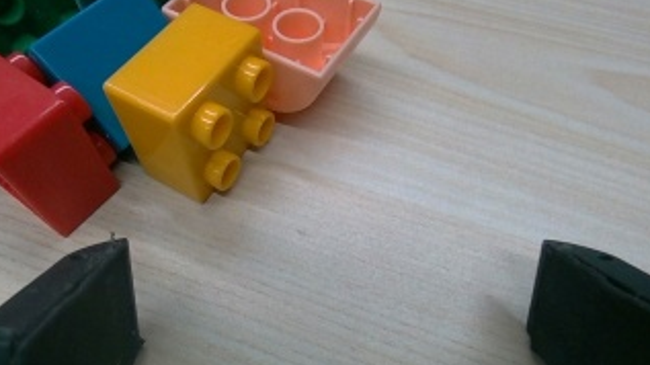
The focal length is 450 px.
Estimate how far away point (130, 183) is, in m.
0.119
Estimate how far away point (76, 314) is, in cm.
6.4
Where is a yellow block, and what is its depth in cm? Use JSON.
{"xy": [191, 97], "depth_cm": 8.9}
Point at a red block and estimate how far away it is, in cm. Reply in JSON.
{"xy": [13, 134], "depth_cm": 8.6}
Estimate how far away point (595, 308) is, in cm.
6.9
